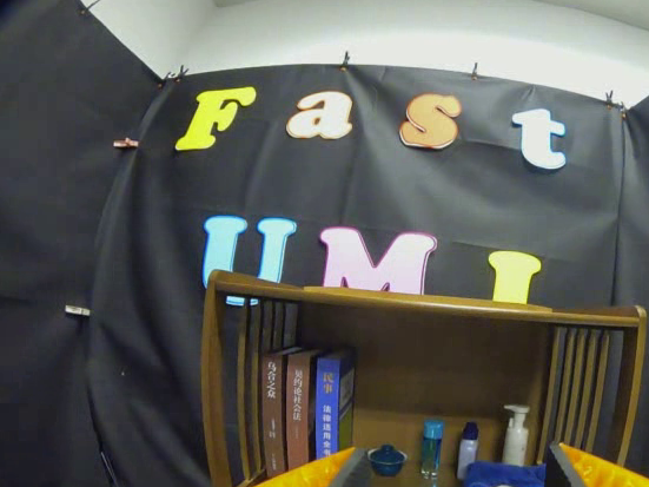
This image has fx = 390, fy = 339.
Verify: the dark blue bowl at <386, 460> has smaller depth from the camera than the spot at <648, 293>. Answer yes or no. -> yes
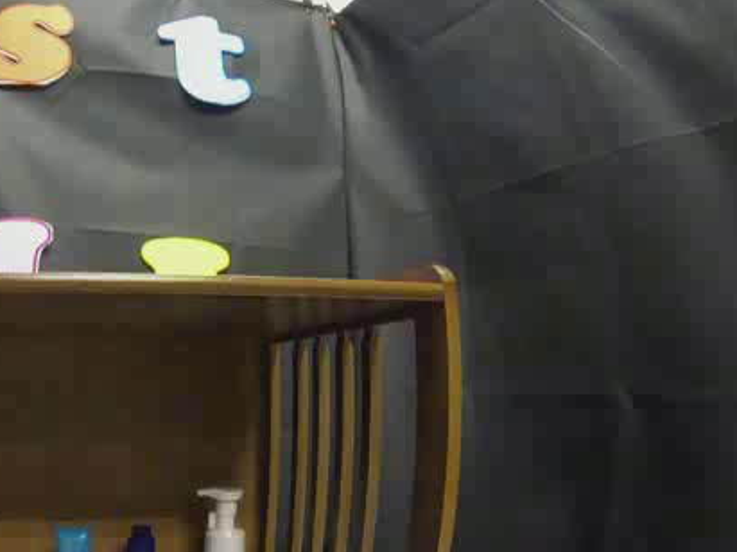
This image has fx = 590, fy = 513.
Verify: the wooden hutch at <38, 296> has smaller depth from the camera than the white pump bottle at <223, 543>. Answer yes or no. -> yes
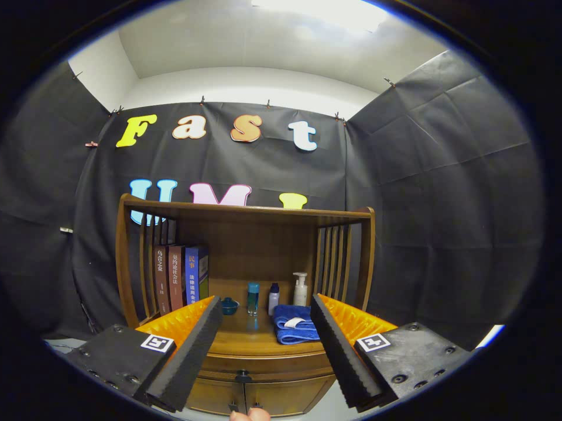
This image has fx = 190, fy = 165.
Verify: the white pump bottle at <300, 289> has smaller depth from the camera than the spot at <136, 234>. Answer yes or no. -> yes
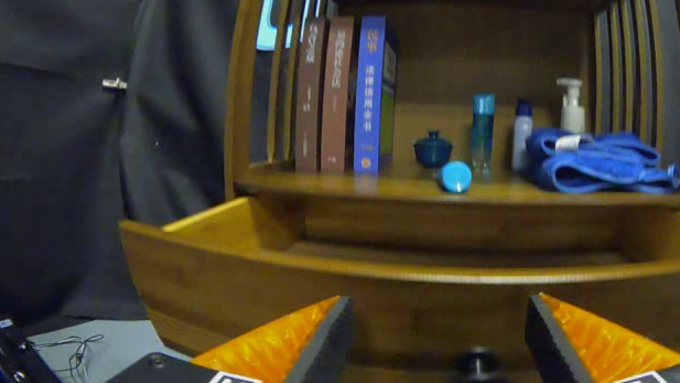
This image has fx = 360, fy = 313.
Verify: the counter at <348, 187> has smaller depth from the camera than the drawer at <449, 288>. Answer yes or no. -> no
